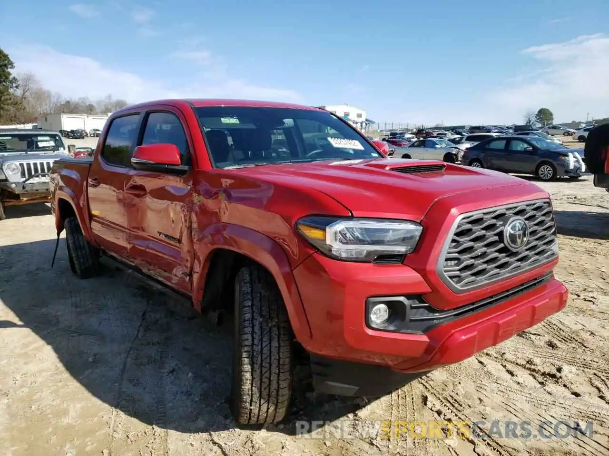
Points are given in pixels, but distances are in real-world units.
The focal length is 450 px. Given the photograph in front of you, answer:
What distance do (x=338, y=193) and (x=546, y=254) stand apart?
130 cm

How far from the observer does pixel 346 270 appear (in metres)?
1.93

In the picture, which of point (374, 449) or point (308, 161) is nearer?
point (374, 449)

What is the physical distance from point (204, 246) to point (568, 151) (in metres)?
14.8

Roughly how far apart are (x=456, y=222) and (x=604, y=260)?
4724 mm

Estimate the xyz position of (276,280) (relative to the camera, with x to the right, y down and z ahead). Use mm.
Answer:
(-133, 252, 2154)

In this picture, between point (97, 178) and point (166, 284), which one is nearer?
point (166, 284)

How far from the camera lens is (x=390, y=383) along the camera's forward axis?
216 centimetres

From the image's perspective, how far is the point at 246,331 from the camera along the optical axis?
93.0 inches

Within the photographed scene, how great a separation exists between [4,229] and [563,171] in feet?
48.7

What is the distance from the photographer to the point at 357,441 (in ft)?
7.91

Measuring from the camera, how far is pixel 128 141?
3.94 meters

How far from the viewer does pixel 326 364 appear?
2.12m

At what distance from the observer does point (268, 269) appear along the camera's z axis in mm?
2207

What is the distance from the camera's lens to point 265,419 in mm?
2447

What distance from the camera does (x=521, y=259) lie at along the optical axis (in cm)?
234

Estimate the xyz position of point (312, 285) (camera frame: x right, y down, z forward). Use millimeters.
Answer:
(37, 256, 1992)

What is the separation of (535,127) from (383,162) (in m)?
60.0

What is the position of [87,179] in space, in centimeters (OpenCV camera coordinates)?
(-219, -49, 455)

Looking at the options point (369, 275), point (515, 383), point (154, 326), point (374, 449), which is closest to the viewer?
point (369, 275)

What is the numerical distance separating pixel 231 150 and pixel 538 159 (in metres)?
14.2

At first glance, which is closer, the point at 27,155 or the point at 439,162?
the point at 439,162

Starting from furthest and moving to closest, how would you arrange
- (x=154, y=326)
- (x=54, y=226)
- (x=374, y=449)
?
(x=54, y=226) → (x=154, y=326) → (x=374, y=449)
